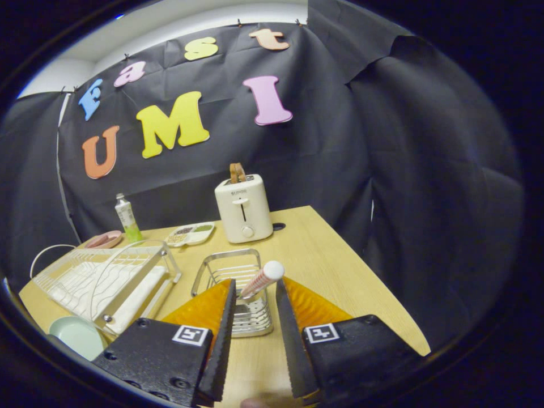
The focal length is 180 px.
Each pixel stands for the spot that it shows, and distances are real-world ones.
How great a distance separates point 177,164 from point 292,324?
799 millimetres

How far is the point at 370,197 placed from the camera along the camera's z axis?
0.83 m

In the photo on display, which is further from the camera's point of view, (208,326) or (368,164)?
(368,164)

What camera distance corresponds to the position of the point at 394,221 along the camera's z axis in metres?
0.68

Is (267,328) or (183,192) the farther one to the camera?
(183,192)

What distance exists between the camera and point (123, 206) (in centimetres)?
47.4

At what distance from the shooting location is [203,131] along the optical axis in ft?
2.24

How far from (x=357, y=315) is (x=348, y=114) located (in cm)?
89.8

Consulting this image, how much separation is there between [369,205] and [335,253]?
0.64 m

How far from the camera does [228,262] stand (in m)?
0.35

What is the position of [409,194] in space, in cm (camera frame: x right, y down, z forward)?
(54.0, -4.6, 55.9)

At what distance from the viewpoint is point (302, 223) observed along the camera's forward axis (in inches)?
21.48

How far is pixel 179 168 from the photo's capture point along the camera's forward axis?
704 mm

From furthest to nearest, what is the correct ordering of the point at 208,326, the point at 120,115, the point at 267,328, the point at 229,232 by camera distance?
1. the point at 120,115
2. the point at 229,232
3. the point at 267,328
4. the point at 208,326

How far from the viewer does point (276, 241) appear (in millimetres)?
442

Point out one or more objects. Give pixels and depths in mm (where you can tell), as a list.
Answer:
- metal wire basket [254,321]
- pale green plate [77,335]
- white wire dish rack [106,280]
- cream toaster [243,208]: 419 mm
- pink dish [103,240]
- spoon [262,279]

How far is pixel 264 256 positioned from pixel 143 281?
0.869 feet

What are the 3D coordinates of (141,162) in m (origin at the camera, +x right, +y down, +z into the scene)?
(-0.600, -0.228, 0.668)
